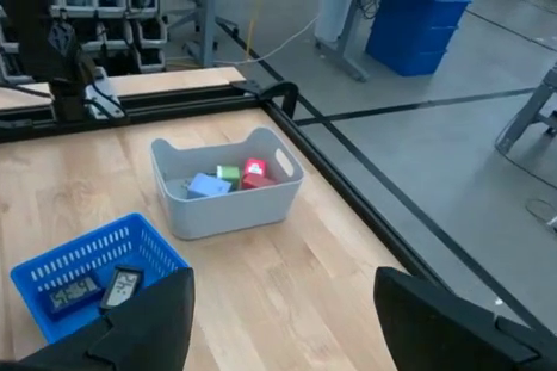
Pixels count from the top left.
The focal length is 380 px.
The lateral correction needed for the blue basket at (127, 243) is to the left.
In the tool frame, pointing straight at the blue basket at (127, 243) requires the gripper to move down.
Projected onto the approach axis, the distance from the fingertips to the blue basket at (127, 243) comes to 13.5 inches.
